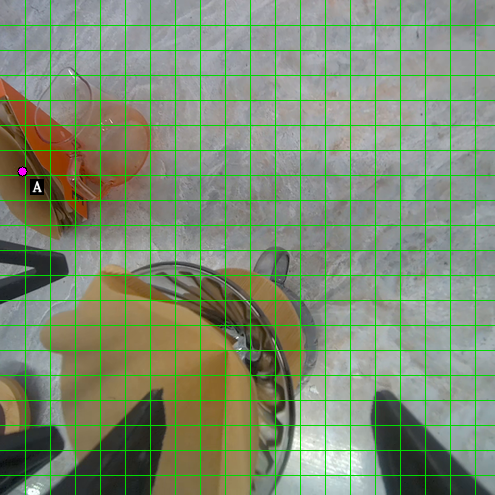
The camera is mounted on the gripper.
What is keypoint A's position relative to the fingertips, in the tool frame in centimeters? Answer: 27.2 to the left, then 1.9 up, then 25.5 forward
